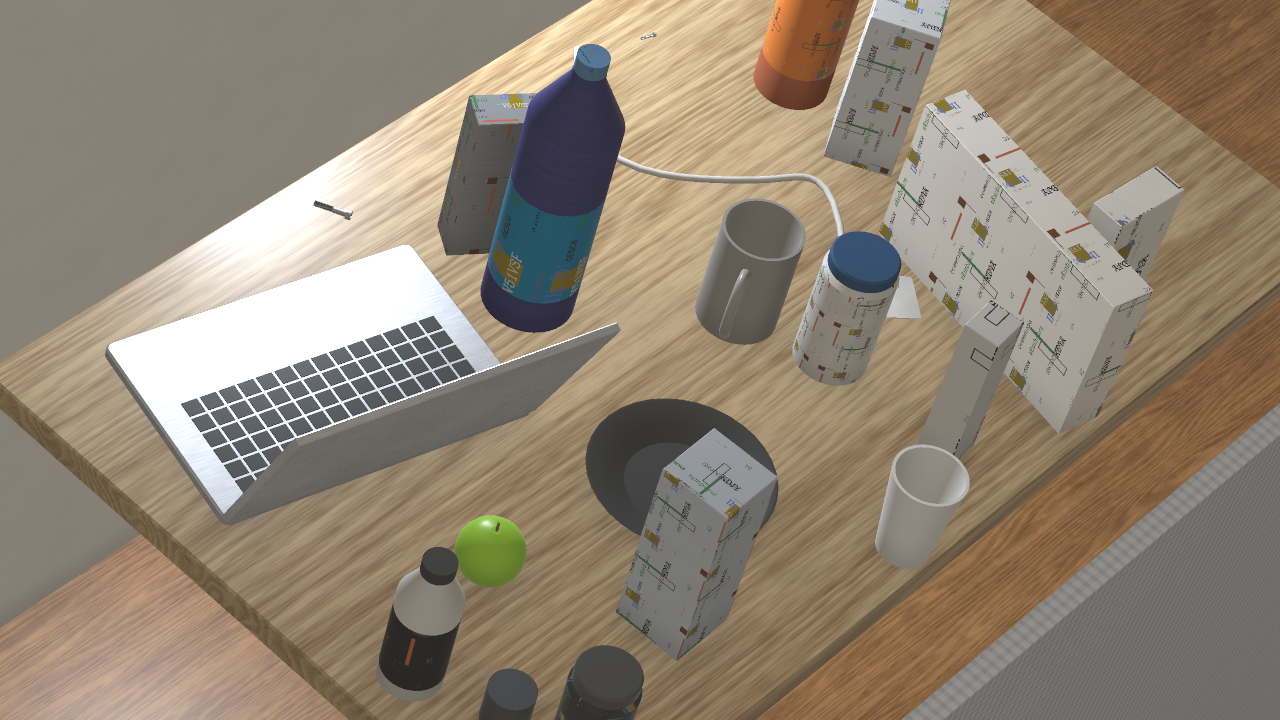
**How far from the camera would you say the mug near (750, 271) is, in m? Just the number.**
3.57

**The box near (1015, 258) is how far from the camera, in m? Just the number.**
3.62

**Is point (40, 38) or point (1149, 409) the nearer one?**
point (40, 38)

